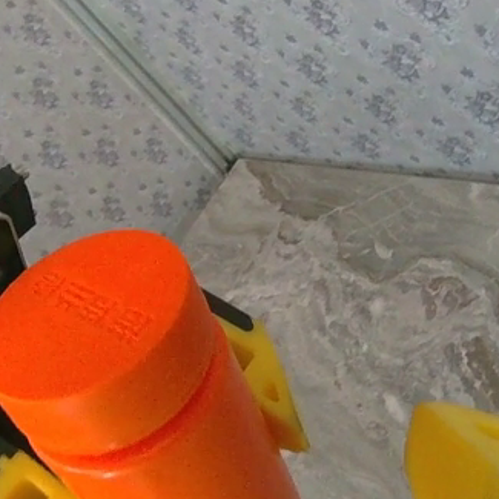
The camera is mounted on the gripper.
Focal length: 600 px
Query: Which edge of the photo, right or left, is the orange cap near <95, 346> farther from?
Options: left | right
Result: right
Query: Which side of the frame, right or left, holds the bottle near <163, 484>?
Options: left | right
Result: left
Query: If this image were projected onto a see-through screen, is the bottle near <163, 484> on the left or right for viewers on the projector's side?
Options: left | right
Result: left
